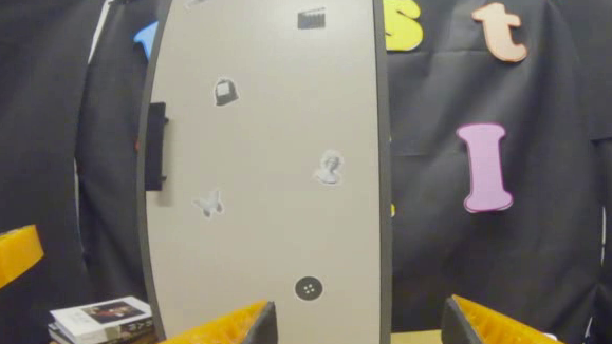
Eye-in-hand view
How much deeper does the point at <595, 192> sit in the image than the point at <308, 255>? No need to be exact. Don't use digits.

Thirty-seven centimetres

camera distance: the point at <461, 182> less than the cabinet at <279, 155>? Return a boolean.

False

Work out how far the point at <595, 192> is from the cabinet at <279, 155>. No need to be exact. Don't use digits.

One hundred eight centimetres

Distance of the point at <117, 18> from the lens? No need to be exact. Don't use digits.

One hundred twenty-three centimetres

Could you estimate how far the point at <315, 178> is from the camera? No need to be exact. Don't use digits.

Forty-eight centimetres

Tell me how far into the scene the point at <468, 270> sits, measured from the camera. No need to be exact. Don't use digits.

Ninety-three centimetres

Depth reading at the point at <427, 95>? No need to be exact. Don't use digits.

One hundred two centimetres

